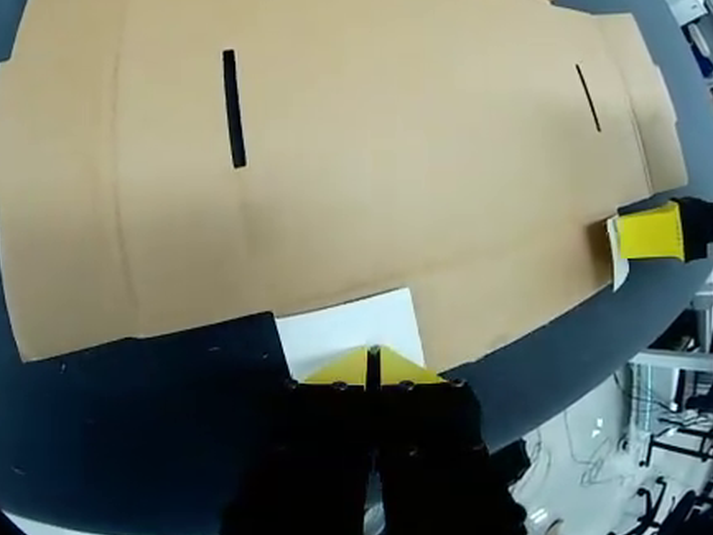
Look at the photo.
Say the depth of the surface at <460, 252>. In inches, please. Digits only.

5

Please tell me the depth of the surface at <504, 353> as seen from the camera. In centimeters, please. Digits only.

13

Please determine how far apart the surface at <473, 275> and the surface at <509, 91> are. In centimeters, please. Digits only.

9

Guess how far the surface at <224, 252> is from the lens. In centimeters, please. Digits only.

10

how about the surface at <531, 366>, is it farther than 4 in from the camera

Yes.

